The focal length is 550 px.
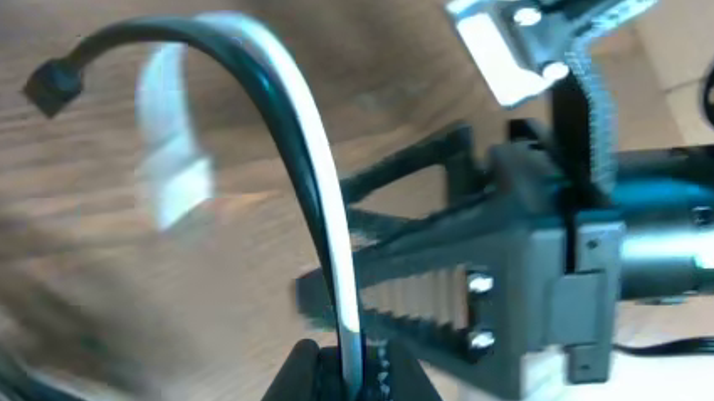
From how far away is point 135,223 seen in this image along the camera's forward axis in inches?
12.11

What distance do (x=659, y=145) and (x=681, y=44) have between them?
14.6 cm

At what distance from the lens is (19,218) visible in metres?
0.275

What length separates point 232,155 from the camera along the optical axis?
35.3cm

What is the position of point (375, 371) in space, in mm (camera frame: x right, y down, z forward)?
(3, 27, 87)

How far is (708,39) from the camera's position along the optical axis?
2.329 ft

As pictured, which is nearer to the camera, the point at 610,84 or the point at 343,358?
the point at 343,358

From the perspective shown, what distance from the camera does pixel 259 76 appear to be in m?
0.096

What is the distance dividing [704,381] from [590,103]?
2.082 ft

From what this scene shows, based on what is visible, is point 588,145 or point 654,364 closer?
point 588,145

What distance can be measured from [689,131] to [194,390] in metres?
0.749

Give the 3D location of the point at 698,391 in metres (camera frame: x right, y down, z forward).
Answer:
(0.391, 0.219, 0.632)

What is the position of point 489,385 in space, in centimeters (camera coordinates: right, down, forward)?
(4.1, 5.8, 17.3)

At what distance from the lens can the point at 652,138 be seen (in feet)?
2.335

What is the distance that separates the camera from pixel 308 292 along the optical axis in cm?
18.4

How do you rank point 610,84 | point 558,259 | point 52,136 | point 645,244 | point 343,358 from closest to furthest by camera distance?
point 343,358 → point 558,259 → point 645,244 → point 52,136 → point 610,84

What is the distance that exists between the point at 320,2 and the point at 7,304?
29.8 centimetres

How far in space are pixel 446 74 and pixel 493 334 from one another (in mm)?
366

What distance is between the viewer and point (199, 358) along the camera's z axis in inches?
12.33

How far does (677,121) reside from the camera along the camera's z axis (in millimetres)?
770

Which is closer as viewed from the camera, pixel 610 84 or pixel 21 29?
pixel 21 29

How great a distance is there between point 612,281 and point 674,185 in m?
0.050

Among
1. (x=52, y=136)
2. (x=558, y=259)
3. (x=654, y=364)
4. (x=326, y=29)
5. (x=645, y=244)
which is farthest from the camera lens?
(x=654, y=364)
